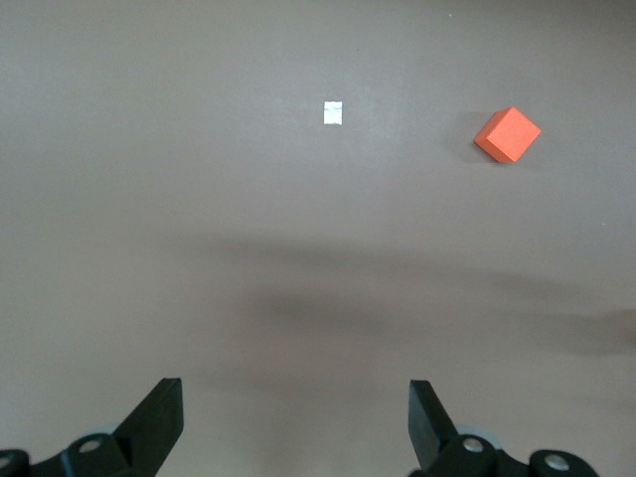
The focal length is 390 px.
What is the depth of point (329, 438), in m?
0.62
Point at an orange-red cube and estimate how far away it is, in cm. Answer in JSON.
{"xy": [509, 133], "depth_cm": 47.2}
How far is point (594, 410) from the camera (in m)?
0.59
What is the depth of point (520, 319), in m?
0.57
